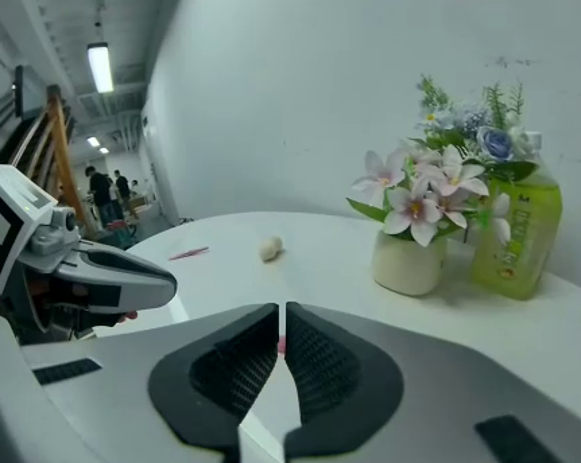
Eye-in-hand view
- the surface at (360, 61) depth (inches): 13.5
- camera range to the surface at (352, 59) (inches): 13.9
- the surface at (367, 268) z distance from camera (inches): 13.1
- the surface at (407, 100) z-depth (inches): 12.6
